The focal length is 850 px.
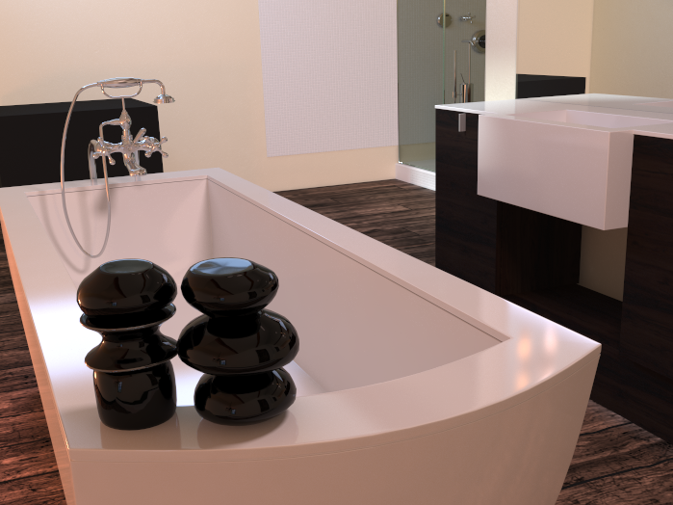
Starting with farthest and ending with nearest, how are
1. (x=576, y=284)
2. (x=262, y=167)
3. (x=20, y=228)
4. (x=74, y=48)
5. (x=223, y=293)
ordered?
(x=262, y=167) → (x=74, y=48) → (x=576, y=284) → (x=20, y=228) → (x=223, y=293)

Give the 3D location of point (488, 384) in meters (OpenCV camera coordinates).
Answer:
(0.21, 0.18, 1.19)

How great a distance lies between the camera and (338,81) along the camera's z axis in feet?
20.5

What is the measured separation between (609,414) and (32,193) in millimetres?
1952

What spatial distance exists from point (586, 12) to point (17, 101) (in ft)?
12.5

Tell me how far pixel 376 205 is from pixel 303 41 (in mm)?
1366

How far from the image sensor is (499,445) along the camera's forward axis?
3.88 ft

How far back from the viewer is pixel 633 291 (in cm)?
240

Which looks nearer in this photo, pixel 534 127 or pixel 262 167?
pixel 534 127

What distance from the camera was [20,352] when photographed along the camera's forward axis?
318 cm

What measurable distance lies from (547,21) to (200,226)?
1457 millimetres

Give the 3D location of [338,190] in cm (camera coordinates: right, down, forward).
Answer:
(1, -45, 624)

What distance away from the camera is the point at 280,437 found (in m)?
1.05

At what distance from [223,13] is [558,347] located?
4.96m

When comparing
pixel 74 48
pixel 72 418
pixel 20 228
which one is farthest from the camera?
pixel 74 48

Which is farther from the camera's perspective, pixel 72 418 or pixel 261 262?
pixel 261 262

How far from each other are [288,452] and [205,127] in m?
5.10

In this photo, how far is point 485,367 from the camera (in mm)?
1247

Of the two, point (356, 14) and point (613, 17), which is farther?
point (356, 14)

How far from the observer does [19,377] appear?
2.94m

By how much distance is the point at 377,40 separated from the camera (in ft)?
20.7

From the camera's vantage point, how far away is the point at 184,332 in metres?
1.06

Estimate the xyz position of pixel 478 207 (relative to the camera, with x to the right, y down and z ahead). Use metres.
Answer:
(0.50, -0.16, 3.05)
